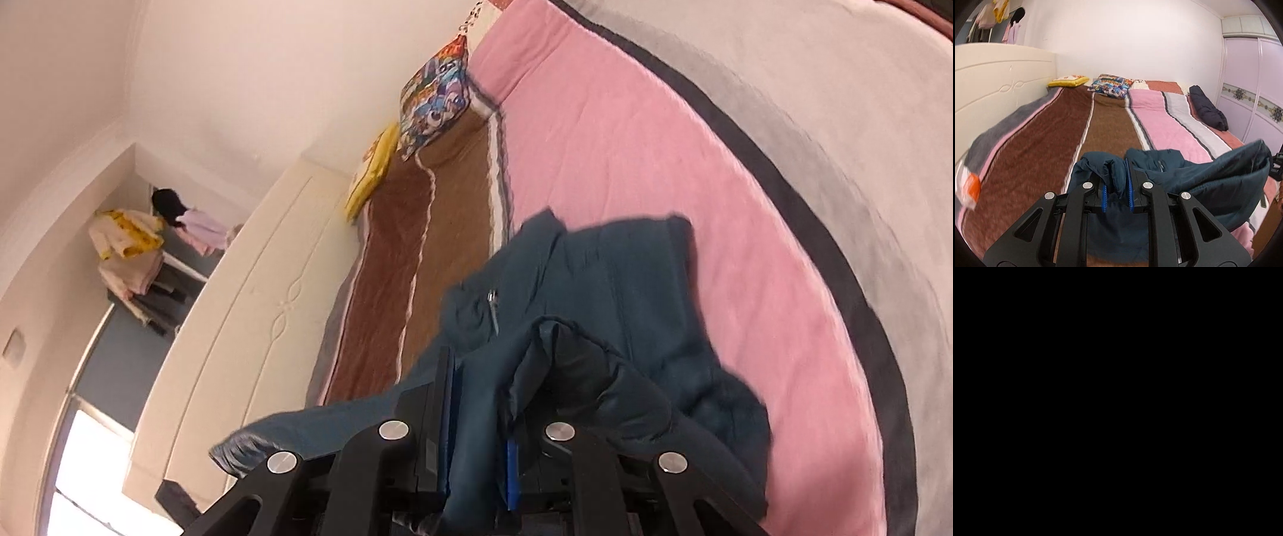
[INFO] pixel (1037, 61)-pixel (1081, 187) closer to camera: Pixel (1081, 187)
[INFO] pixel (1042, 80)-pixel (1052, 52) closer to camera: Pixel (1042, 80)
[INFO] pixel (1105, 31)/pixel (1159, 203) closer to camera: Pixel (1159, 203)
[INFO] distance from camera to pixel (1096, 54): 51 in
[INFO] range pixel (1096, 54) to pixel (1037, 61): 28 in
